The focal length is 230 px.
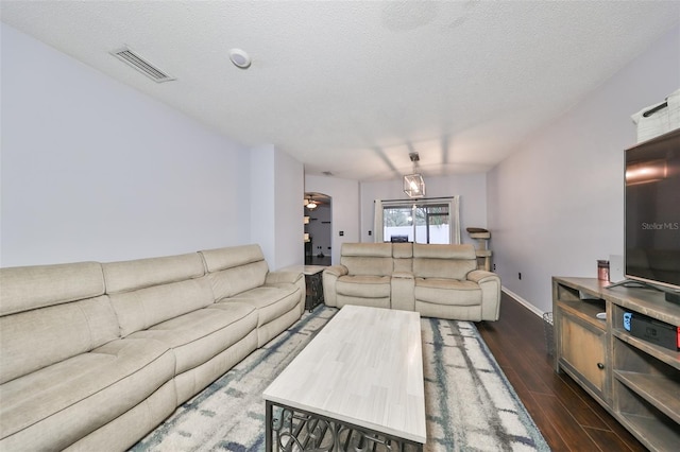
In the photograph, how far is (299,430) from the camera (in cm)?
118

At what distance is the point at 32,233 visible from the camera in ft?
5.14

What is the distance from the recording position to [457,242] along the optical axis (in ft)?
18.7

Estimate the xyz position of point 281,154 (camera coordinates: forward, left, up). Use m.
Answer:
(3.79, 0.96, 1.17)

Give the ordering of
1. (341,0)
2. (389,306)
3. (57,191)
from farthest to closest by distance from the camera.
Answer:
(389,306) → (57,191) → (341,0)

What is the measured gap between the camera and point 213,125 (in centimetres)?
292

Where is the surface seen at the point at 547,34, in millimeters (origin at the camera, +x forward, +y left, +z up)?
(1504, -1344, 1241)

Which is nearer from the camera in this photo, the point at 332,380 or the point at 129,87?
the point at 332,380

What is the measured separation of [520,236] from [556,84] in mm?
2361

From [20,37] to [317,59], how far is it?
1.93m

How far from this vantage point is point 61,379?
3.64 feet

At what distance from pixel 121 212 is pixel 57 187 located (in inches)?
16.8

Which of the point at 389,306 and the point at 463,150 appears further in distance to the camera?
the point at 463,150

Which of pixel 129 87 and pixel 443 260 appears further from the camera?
pixel 443 260

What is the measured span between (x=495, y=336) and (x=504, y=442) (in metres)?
1.48

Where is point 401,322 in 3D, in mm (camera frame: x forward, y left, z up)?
(2002, -526, -828)

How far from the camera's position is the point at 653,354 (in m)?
1.15

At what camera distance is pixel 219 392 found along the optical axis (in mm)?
1659

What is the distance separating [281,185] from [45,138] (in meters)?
2.42

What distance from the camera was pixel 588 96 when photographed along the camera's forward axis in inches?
87.2

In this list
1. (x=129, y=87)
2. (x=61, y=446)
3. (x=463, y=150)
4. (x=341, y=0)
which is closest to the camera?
(x=61, y=446)

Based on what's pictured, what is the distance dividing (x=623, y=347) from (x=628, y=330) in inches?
4.7

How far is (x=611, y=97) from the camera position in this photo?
1978mm
